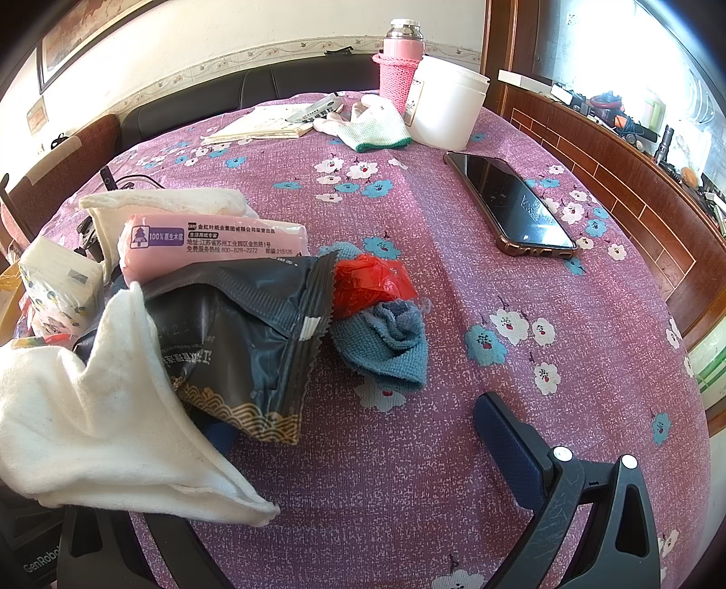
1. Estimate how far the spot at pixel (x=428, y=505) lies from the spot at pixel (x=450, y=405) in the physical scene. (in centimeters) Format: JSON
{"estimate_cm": 4.4}
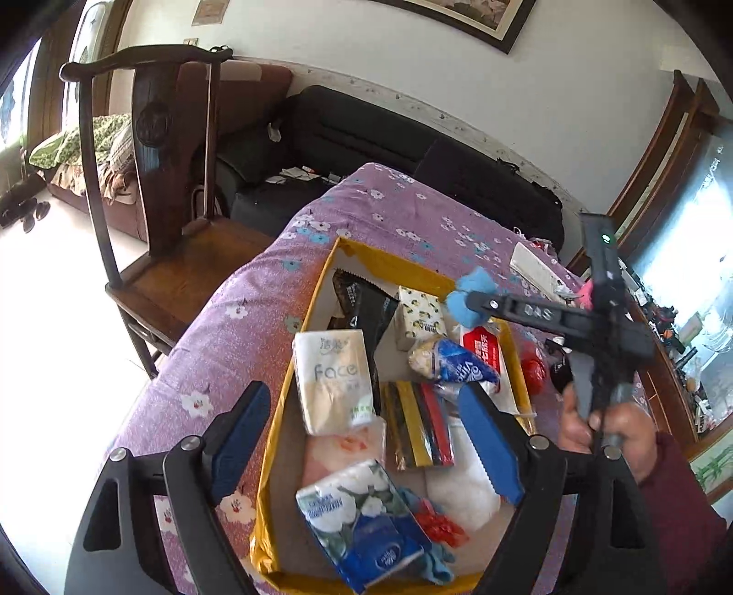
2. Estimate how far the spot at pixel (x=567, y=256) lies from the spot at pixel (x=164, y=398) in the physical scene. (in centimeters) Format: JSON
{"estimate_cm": 236.6}
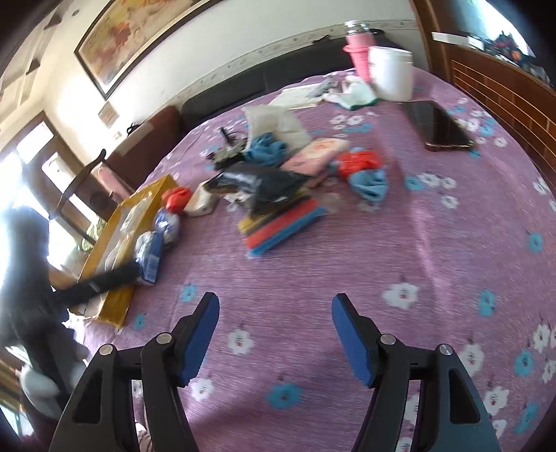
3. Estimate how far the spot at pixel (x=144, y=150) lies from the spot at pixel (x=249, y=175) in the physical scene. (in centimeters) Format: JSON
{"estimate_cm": 162.0}
